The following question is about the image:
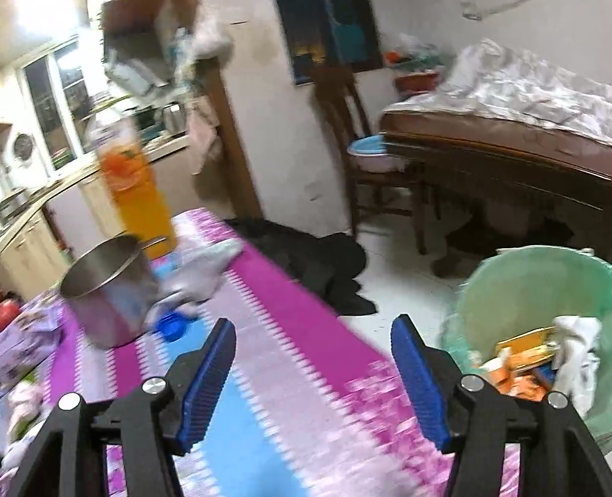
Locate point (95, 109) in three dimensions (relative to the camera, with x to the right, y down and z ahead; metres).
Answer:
(-0.330, -0.216, 0.365)

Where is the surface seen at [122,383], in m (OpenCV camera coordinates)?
(-0.204, 0.148, 0.276)

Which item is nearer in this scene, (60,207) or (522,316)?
(522,316)

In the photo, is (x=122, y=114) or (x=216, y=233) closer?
(x=122, y=114)

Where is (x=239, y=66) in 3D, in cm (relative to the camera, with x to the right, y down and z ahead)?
(-30.8, -82.3, 121.5)

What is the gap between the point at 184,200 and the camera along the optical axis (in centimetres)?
155.0

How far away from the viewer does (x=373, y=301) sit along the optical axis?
4.409 ft

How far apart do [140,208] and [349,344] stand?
0.39 m

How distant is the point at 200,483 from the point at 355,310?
1.17 m

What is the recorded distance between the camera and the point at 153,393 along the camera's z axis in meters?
0.07

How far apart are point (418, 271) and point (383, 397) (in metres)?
1.30

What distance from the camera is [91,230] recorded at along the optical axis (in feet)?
8.08

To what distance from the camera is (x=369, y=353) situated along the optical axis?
0.850ft

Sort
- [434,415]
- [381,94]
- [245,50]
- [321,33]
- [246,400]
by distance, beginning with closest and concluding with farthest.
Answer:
[434,415] < [246,400] < [245,50] < [321,33] < [381,94]

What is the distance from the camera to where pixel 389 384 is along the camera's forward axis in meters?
0.23

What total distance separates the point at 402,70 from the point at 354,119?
0.50 m

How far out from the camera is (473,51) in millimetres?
1282

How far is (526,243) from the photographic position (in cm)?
104.1

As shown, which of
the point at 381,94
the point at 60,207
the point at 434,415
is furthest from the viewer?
the point at 60,207

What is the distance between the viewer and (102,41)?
55.17 inches

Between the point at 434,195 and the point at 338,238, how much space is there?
651 millimetres

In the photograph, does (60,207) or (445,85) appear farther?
(60,207)

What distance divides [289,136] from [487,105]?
3.228 feet
